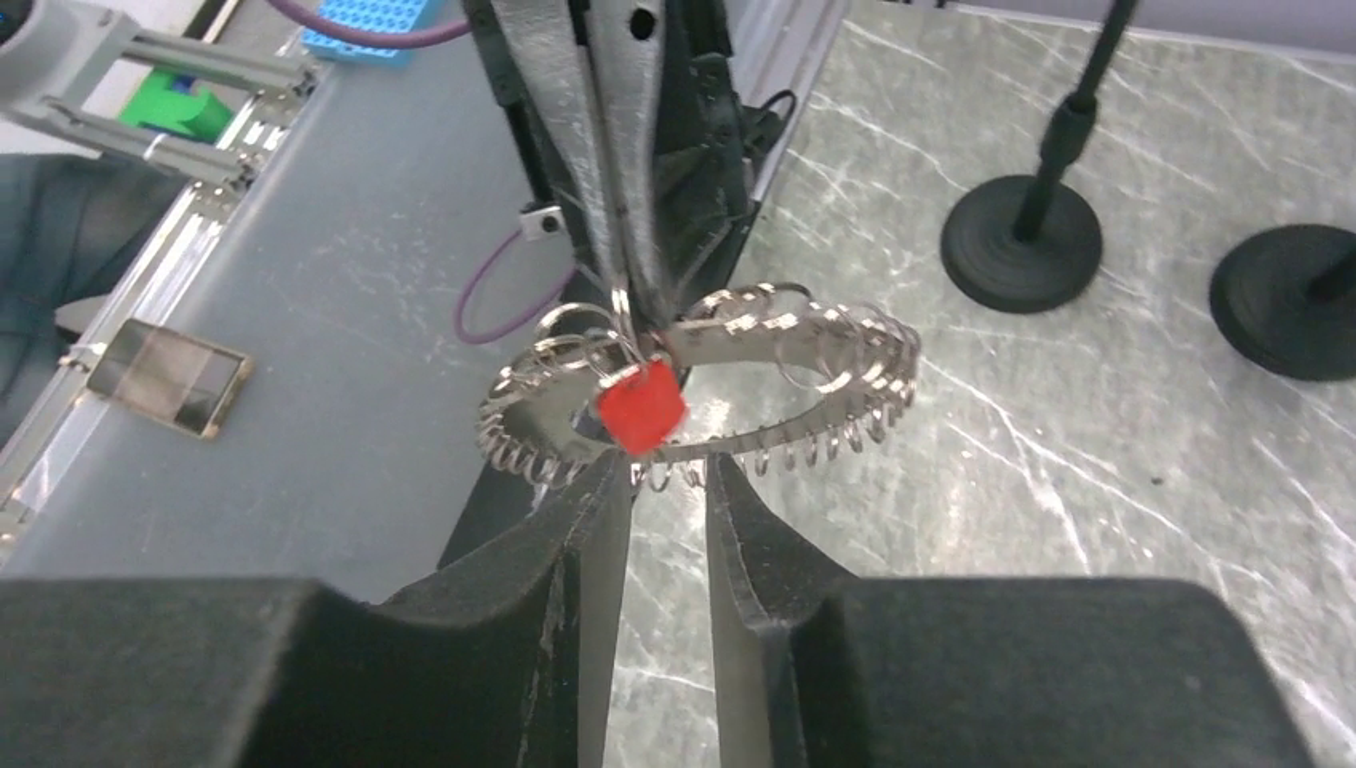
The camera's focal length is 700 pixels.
distance from camera to the red plastic key tag: 171 millimeters
the red plastic key tag real width: 21 millimeters
